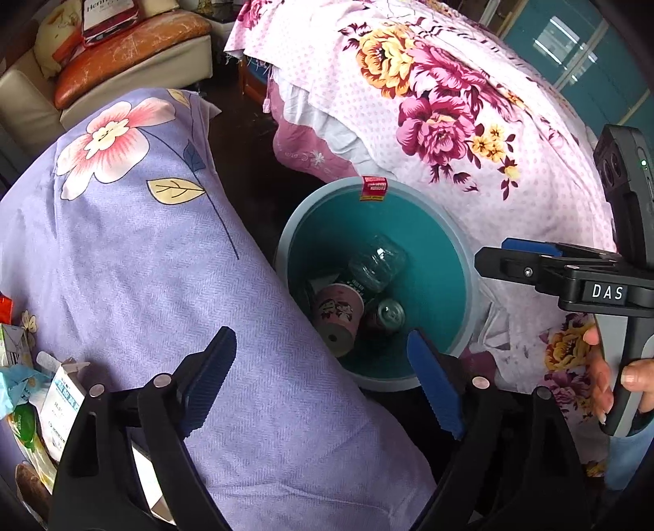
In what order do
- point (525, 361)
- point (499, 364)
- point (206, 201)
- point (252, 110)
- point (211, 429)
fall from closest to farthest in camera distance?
1. point (211, 429)
2. point (206, 201)
3. point (525, 361)
4. point (499, 364)
5. point (252, 110)

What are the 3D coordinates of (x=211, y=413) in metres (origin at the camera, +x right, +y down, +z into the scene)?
(-0.068, 0.093, 0.128)

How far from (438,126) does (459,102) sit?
0.156 feet

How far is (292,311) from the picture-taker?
166 mm

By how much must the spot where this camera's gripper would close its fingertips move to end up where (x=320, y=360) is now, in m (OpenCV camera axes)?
(0.001, 0.027, 0.026)

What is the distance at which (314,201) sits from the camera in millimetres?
252

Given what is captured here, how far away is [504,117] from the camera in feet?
0.688

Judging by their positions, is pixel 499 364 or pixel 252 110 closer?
pixel 499 364

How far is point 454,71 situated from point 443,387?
367mm

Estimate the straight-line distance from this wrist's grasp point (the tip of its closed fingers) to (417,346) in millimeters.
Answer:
53

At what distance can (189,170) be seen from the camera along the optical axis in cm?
17.9

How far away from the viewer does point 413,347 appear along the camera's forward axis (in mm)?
103

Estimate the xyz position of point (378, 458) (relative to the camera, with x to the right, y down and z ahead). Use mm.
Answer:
(41, 135, 134)

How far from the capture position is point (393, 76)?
26.5 centimetres

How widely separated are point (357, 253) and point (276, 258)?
0.169 m

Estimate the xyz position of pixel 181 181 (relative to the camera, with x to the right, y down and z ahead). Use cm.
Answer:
(-11.2, -6.8, 17.4)

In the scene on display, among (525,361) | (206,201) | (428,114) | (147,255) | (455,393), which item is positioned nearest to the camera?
(455,393)

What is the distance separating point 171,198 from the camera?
0.542 feet

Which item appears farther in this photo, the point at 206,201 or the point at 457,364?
the point at 206,201

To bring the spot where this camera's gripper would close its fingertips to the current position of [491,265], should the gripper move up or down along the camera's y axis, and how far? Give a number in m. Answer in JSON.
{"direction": "up", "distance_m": 0.035}

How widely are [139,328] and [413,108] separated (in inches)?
15.19

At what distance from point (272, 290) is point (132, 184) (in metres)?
0.153

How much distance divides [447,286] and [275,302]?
9.59 inches

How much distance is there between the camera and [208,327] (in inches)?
5.80

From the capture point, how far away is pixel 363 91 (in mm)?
315

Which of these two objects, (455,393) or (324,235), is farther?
(324,235)

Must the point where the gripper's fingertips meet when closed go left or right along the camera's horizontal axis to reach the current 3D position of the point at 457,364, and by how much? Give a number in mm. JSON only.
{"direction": "right", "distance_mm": 52}
